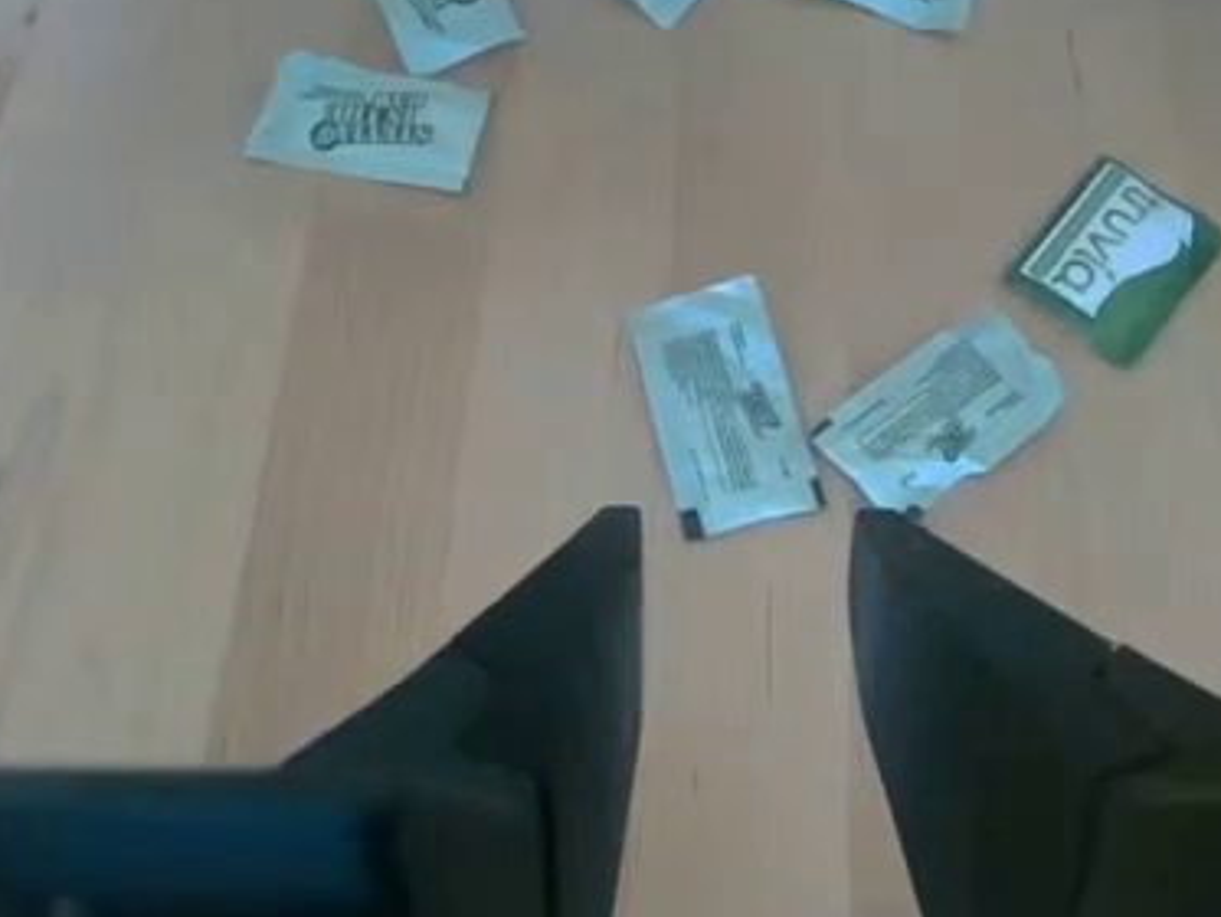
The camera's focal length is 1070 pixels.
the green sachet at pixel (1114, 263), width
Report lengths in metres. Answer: 0.039
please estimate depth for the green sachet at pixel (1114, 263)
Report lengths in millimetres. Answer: 280
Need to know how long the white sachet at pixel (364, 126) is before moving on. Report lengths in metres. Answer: 0.062
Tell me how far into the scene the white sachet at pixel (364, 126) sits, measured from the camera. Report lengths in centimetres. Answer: 29.3
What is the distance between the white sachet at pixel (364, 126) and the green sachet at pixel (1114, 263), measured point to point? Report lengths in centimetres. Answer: 20.6
